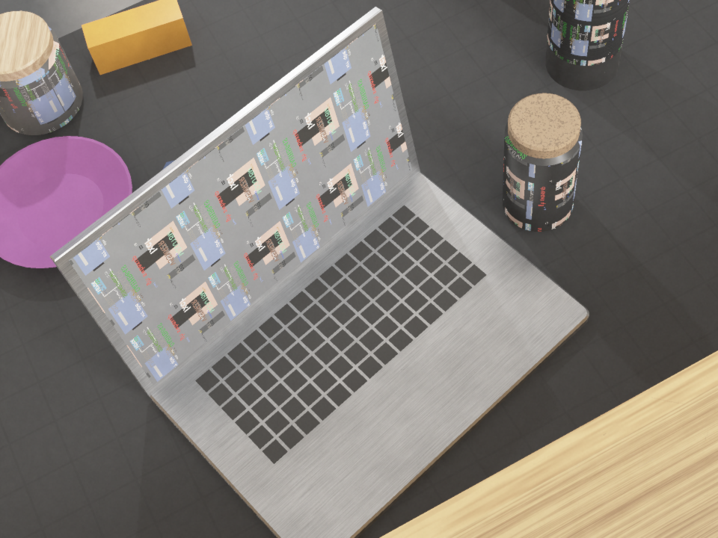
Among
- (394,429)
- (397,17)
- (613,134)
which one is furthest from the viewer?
(397,17)

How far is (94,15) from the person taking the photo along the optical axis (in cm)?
217.8

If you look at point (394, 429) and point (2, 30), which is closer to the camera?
point (394, 429)

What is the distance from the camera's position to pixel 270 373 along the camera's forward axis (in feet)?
3.34

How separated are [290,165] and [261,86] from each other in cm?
25.0

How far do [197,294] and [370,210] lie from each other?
20.3 centimetres

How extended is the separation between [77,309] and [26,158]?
184 millimetres

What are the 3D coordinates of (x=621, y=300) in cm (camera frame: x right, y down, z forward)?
(24.1, 2.9, 103.6)

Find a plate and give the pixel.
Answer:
[56,196]

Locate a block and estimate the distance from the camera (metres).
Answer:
(136, 35), 1.199 metres

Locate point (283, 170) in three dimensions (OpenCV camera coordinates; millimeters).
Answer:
(-66, -85, 975)

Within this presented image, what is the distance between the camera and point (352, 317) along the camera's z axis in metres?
1.04

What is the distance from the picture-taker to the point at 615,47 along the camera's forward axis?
111.5 centimetres

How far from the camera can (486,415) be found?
988 mm

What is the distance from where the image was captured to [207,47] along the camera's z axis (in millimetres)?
1235

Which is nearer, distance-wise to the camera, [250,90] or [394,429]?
[394,429]

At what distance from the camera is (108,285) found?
908 mm

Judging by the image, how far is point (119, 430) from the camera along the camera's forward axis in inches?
40.13

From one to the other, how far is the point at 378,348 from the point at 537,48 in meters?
0.39
